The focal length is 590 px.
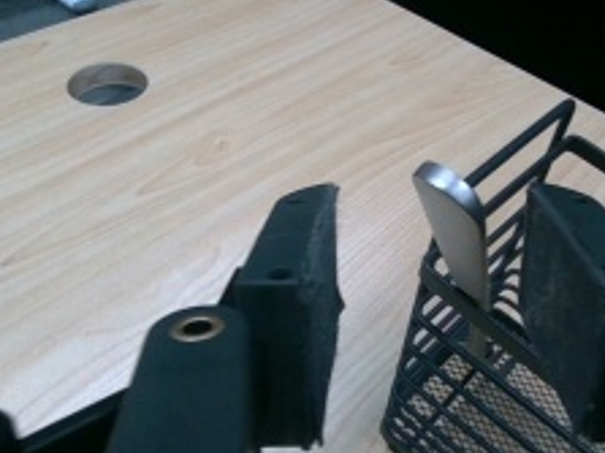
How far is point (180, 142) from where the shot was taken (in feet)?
1.253

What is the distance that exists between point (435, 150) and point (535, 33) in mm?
740

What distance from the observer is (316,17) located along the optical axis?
1.629ft

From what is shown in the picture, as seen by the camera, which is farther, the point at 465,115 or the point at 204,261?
the point at 465,115

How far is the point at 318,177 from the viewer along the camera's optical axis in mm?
362

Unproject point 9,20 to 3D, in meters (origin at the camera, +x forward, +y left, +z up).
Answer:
(1.768, 0.782, 0.558)

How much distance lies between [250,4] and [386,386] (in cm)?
36.2

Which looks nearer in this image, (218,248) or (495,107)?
(218,248)

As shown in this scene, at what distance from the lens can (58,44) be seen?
0.452 meters

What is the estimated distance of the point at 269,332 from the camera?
82mm

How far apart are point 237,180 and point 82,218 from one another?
0.085m

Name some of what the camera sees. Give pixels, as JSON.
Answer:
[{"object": "silver utensil handle", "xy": [457, 237]}]

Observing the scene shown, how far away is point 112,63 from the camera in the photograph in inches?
17.23

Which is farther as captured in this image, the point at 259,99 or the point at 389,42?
the point at 389,42

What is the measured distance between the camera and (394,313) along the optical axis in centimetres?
29.4

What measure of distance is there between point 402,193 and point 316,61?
5.94 inches

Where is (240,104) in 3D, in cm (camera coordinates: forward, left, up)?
(41.1, 4.0, 8.2)

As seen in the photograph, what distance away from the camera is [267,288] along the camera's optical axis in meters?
0.081
